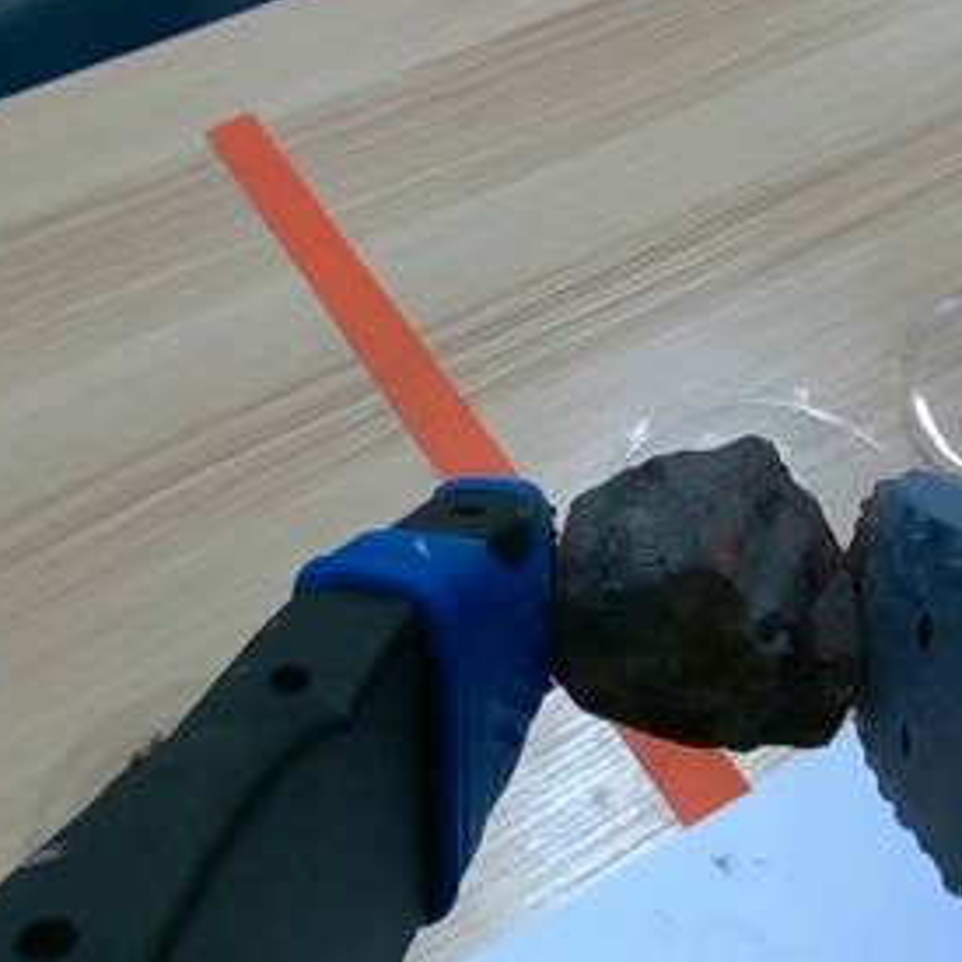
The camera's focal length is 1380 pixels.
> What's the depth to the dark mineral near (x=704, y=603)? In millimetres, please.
130 mm
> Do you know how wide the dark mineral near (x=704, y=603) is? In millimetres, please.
30 mm
